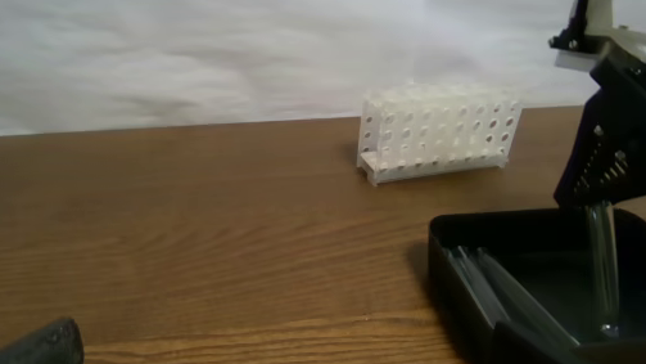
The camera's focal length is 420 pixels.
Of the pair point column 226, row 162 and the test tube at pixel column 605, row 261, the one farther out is point column 226, row 162.
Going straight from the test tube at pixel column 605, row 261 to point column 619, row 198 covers 5.2 cm.
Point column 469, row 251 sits 37.9 cm from the camera.
